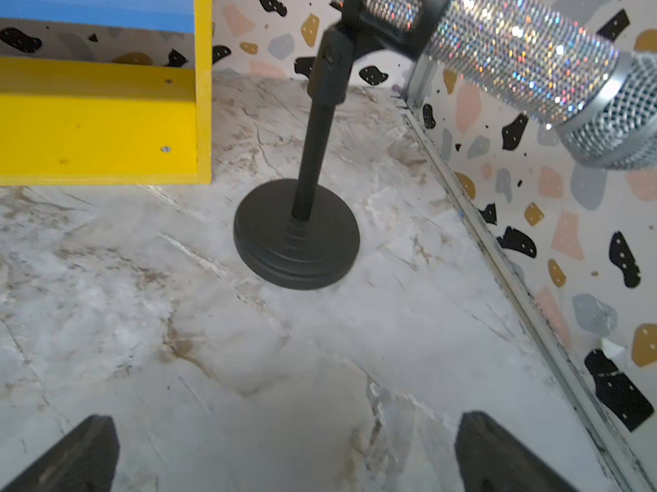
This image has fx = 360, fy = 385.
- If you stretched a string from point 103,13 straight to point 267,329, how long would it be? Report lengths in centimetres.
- roughly 22.9cm
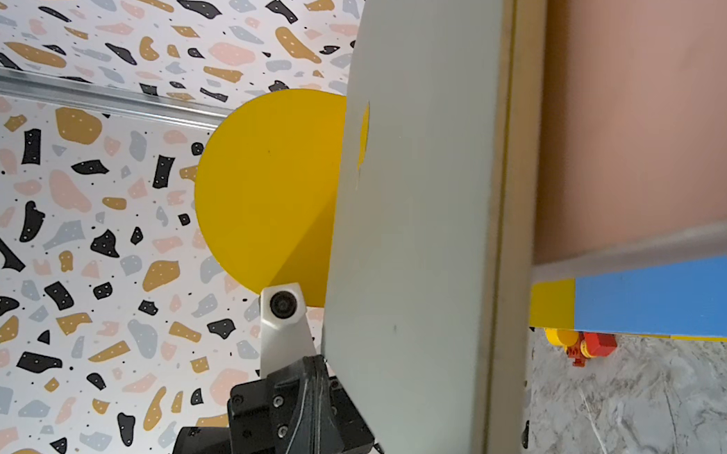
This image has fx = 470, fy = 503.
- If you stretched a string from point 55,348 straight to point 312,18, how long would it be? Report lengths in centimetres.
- roughly 64.0cm
